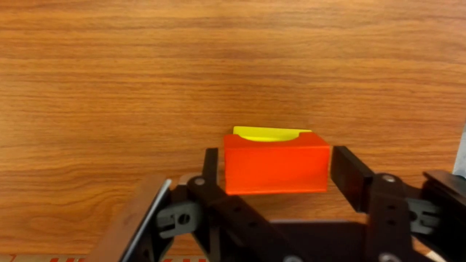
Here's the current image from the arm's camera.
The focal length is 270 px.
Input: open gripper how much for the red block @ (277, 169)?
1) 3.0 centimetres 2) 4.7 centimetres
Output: 1
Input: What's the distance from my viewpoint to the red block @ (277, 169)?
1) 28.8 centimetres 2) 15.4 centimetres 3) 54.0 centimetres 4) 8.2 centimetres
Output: 2
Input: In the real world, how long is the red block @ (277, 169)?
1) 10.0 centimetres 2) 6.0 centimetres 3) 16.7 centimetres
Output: 2
